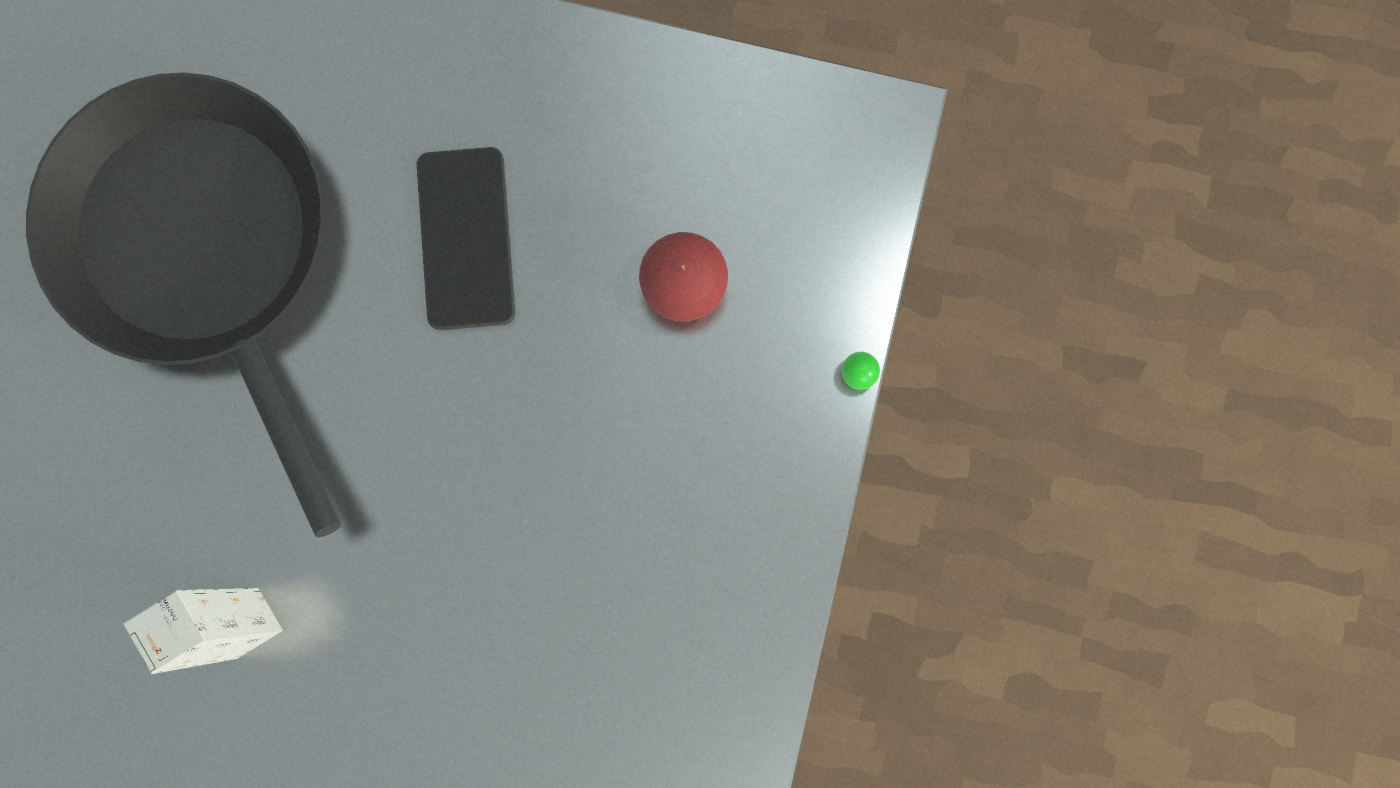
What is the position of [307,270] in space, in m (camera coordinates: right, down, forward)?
(-0.315, -0.099, 1.297)

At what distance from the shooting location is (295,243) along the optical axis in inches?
52.68

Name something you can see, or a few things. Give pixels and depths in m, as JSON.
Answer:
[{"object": "ball", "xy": [860, 370], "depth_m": 1.301}, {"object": "pan", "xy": [183, 236], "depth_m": 1.338}]

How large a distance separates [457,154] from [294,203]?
141mm

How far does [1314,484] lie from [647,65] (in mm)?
1089

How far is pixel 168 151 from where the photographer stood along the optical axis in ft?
4.417

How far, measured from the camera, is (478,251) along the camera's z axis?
1.334m

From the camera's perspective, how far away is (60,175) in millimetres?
1319

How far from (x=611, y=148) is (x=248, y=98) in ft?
0.978

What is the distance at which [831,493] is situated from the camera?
132.0 cm

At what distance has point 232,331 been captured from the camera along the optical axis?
4.346ft

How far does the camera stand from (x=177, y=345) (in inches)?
51.81

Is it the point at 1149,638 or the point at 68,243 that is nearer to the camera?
the point at 68,243

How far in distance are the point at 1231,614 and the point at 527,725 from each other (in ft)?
3.393

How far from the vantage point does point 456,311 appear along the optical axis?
132.8 centimetres

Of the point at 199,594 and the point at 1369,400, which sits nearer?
the point at 199,594

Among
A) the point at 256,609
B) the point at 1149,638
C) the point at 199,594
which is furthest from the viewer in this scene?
the point at 1149,638

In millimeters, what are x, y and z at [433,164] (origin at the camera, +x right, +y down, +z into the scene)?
(-221, -191, 1342)
